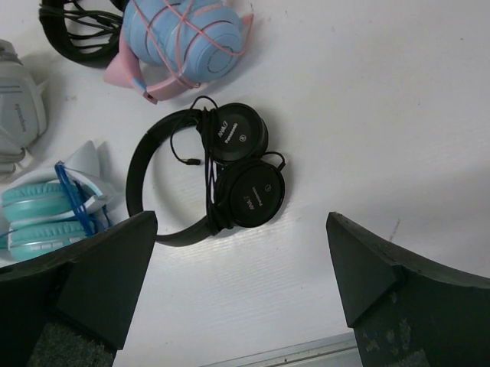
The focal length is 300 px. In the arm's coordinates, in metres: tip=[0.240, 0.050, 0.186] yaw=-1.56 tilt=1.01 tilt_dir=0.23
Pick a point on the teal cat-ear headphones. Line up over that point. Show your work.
Teal cat-ear headphones: pixel (46, 210)
Spot straight below the gripper: (303, 216)
Error right in the image ≈ -0.281 m
Error up in the image ≈ 0.006 m
Image right, in the arm's axes = (cos(yaw), sin(yaw)) = (cos(-1.56), sin(-1.56)) = (0.011, -1.000)
Image up, in the arm's axes = (-sin(yaw), cos(yaw)) = (1.000, 0.011)
Move = error right × image right + error up × image up = -0.281 × (0.011, -1.000) + 0.006 × (1.000, 0.011) = (0.003, 0.281) m
Goal = tip + move = (0.240, 0.050) + (0.003, 0.281) = (0.243, 0.331) m
Length of the move = √(0.003² + 0.281²) = 0.281 m
Already lined up (within 0.02 m)? 0.281 ≥ 0.02, so no
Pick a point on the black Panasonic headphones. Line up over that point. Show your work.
Black Panasonic headphones: pixel (256, 191)
Spot straight below the gripper: (303, 216)
Error right in the image ≈ -0.038 m
Error up in the image ≈ 0.024 m
Image right, in the arm's axes = (cos(yaw), sin(yaw)) = (cos(-1.56), sin(-1.56)) = (0.011, -1.000)
Image up, in the arm's axes = (-sin(yaw), cos(yaw)) = (1.000, 0.011)
Move = error right × image right + error up × image up = -0.038 × (0.011, -1.000) + 0.024 × (1.000, 0.011) = (0.024, 0.038) m
Goal = tip + move = (0.240, 0.050) + (0.024, 0.038) = (0.264, 0.088) m
Length of the move = √(0.024² + 0.038²) = 0.045 m
Already lined up (within 0.02 m)? 0.045 ≥ 0.02, so no
